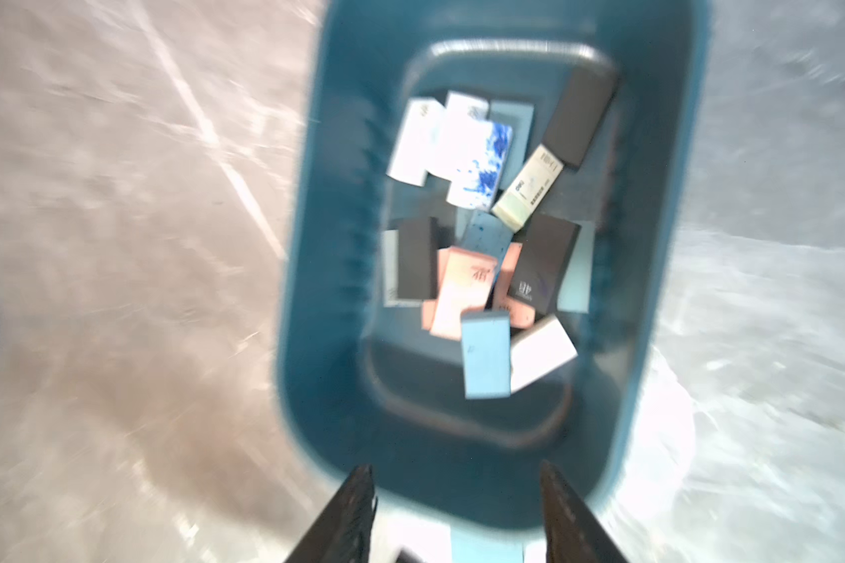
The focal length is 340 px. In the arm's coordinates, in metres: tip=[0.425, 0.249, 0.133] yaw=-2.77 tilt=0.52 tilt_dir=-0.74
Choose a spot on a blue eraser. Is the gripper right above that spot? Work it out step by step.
Blue eraser: at (485, 327)
Where the gripper would land: (498, 393)
Gap right in the image ≈ -0.005 m
Gap up in the image ≈ 0.034 m
Image right, in the arm's axes = (cos(yaw), sin(yaw)) = (cos(-2.77), sin(-2.77)) = (-0.932, -0.363)
Image up, in the arm's axes = (-sin(yaw), cos(yaw)) = (0.363, -0.932)
Move = gap right * image right + gap up * image up = -0.005 * (-0.932, -0.363) + 0.034 * (0.363, -0.932) = (0.017, -0.030) m
Target = tip + move = (0.425, 0.249) + (0.017, -0.030) = (0.442, 0.219) m
Distance to move = sqrt(0.017^2 + (-0.030)^2) = 0.034 m
Lined up (within 0.02 m)? 0.034 >= 0.02, so no
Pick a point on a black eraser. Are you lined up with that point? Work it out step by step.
Black eraser: at (415, 229)
Where the gripper would land: (498, 393)
Gap right in the image ≈ -0.047 m
Gap up in the image ≈ 0.083 m
Image right, in the arm's axes = (cos(yaw), sin(yaw)) = (cos(-2.77), sin(-2.77)) = (-0.932, -0.363)
Image up, in the arm's axes = (-sin(yaw), cos(yaw)) = (0.363, -0.932)
Move = gap right * image right + gap up * image up = -0.047 * (-0.932, -0.363) + 0.083 * (0.363, -0.932) = (0.074, -0.060) m
Target = tip + move = (0.425, 0.249) + (0.074, -0.060) = (0.499, 0.189) m
Distance to move = sqrt(0.074^2 + (-0.060)^2) = 0.095 m
Lined up (within 0.02 m)? 0.095 >= 0.02, so no
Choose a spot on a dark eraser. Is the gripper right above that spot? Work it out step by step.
Dark eraser: at (588, 92)
Where the gripper would land: (498, 393)
Gap right in the image ≈ 0.046 m
Gap up in the image ≈ 0.148 m
Image right, in the arm's axes = (cos(yaw), sin(yaw)) = (cos(-2.77), sin(-2.77)) = (-0.932, -0.363)
Image up, in the arm's axes = (-sin(yaw), cos(yaw)) = (0.363, -0.932)
Move = gap right * image right + gap up * image up = 0.046 * (-0.932, -0.363) + 0.148 * (0.363, -0.932) = (0.011, -0.155) m
Target = tip + move = (0.425, 0.249) + (0.011, -0.155) = (0.436, 0.094) m
Distance to move = sqrt(0.011^2 + (-0.155)^2) = 0.155 m
Lined up (within 0.02 m)? 0.155 >= 0.02, so no
